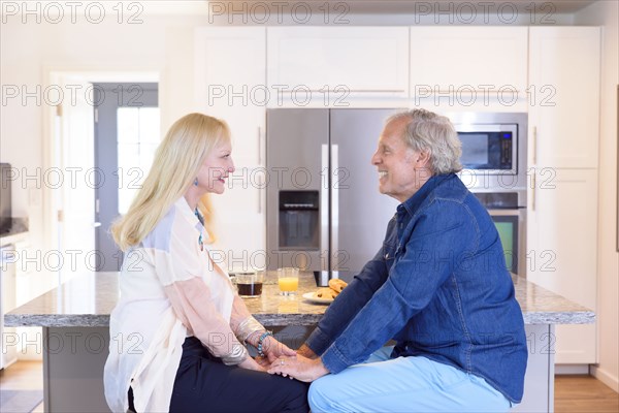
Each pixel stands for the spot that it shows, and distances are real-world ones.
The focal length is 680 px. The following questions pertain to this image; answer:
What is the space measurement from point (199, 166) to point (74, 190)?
327 centimetres

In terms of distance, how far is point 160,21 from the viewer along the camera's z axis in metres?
4.51

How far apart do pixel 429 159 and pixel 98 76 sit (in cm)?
334

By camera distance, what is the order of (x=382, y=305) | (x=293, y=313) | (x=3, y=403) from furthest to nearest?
(x=3, y=403) → (x=293, y=313) → (x=382, y=305)

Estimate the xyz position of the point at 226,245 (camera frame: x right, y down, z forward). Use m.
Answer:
(-0.49, 0.23, 4.02)

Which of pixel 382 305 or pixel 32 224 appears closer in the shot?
pixel 382 305

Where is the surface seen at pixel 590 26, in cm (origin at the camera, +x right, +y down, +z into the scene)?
(171, -109, 414)

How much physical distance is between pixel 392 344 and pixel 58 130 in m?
3.17

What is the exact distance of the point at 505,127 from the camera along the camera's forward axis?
158 inches

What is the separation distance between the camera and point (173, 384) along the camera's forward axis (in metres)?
1.72

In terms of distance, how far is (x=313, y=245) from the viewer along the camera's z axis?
13.1 feet

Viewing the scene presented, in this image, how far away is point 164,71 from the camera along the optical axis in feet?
14.8

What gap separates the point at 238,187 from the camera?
157 inches

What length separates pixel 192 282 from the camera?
1739mm

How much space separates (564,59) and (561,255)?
117 cm

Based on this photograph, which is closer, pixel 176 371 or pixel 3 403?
pixel 176 371

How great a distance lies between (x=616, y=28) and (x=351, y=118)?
1.58 metres

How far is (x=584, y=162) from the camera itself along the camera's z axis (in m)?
4.09

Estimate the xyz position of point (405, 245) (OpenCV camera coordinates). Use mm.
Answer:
(252, 101, 1785)

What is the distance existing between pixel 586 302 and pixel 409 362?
2.81 meters

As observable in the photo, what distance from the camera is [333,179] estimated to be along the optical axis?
395 cm

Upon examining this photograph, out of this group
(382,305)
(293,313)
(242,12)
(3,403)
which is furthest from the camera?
(242,12)

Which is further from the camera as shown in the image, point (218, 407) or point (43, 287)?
point (43, 287)
